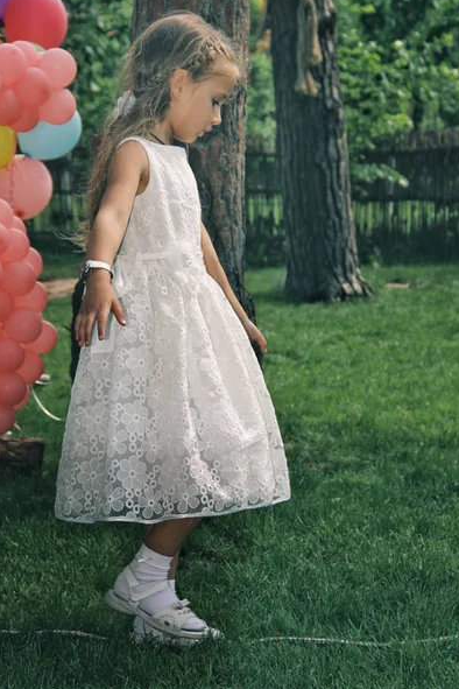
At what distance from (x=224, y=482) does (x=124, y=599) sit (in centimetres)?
47

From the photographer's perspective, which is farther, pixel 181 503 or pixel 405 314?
pixel 405 314

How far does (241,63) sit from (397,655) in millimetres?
1977

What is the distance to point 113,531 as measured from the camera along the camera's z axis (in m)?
3.60

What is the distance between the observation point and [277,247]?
550 inches

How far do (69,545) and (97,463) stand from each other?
2.73 feet

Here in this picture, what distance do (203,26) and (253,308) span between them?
1562 millimetres

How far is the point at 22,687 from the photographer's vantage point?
243 cm

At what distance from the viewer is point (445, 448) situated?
4.64m

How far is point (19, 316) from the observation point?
13.8ft

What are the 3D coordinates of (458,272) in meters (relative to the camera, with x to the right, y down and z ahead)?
(2.76, -0.87, 11.84)

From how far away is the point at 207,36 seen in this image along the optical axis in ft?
9.43

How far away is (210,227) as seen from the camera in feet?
13.2

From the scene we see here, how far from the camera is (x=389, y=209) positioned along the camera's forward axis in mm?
13694

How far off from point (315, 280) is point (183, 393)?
22.7ft

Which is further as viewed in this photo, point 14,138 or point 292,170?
point 292,170

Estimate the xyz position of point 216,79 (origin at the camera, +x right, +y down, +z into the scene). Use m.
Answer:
(-0.04, -0.78, 2.88)

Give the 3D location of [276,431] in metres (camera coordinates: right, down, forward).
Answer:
(0.14, 0.27, 2.99)

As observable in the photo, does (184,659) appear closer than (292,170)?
Yes

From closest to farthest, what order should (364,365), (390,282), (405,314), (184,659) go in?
1. (184,659)
2. (364,365)
3. (405,314)
4. (390,282)

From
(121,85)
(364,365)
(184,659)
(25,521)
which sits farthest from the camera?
(364,365)

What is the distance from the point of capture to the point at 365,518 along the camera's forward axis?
3.68m

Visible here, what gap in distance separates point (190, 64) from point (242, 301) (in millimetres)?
1476
